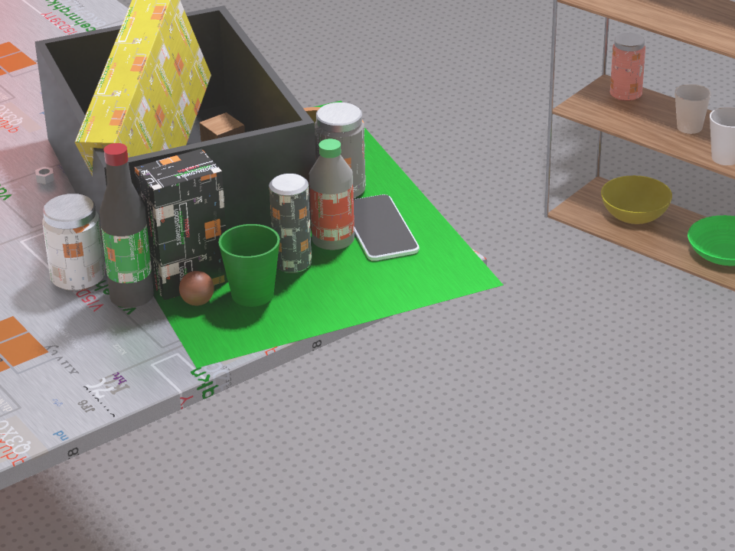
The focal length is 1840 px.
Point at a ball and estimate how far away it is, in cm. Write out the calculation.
Pixel: (196, 288)
Opposite edges: (179, 288), (213, 288)
Span in pixels = 213 - 179 = 34 px
Real span ≈ 4.6 cm
Depth = focal length × real span / span in pixels = 1840 × 4.6 / 34 = 248.9 cm
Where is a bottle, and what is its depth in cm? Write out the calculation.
Pixel: (331, 198)
Opposite edges: (329, 139), (333, 248)
Span in pixels = √((333 - 329)² + (248 - 139)²) = 109 px
Real span ≈ 16.0 cm
Depth = focal length × real span / span in pixels = 1840 × 16.0 / 109 = 270.1 cm
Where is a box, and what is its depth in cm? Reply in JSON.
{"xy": [147, 83], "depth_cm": 257.4}
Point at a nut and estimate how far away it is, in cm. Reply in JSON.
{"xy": [44, 175], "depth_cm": 274.8}
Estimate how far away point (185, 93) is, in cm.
270.3
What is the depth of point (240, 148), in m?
2.524
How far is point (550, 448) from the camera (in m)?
3.696
